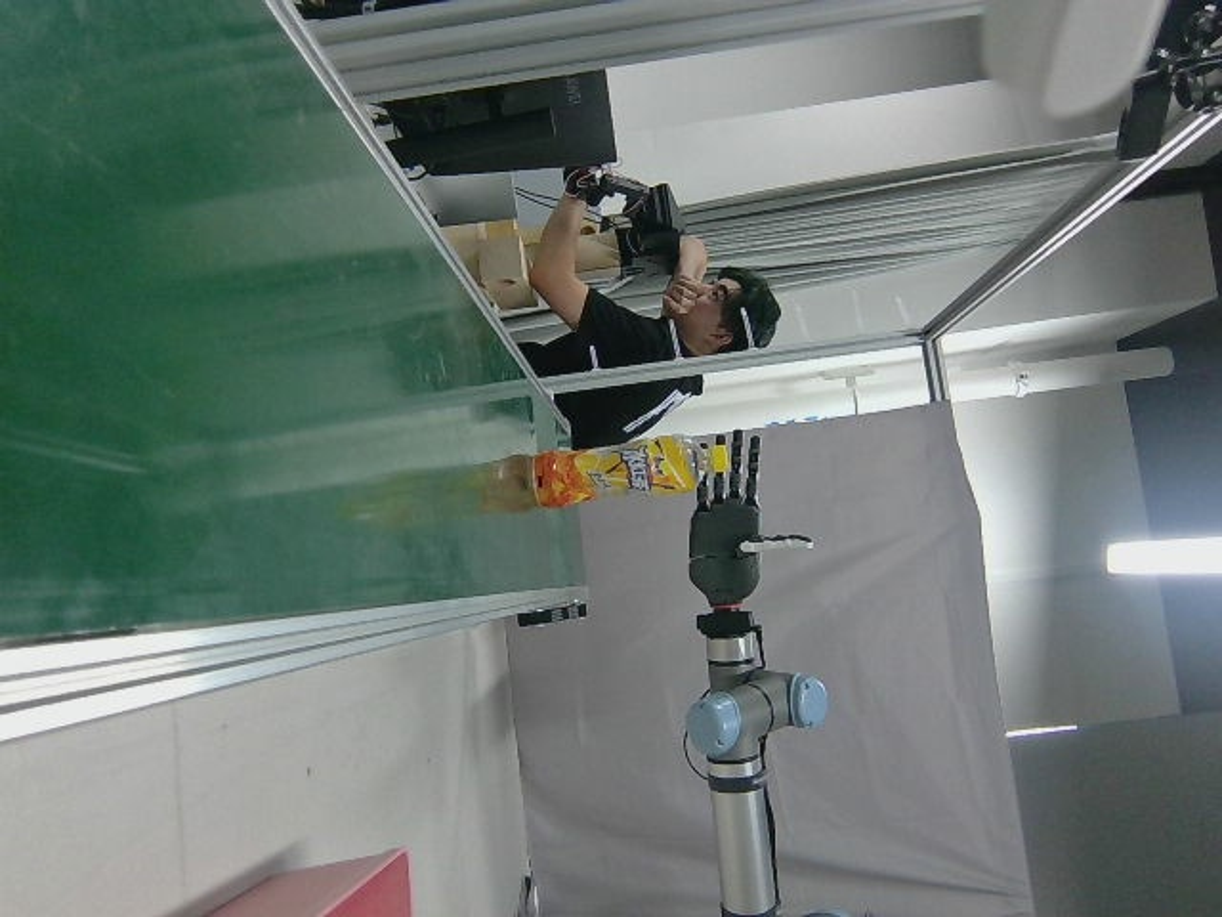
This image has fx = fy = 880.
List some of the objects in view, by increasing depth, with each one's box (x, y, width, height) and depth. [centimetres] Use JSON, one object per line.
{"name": "gray curtain", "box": [311, 0, 672, 101], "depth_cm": 58.9}
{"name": "black monitor", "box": [378, 71, 239, 105], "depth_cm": 128.2}
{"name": "gray curtain", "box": [508, 405, 525, 512], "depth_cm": 162.7}

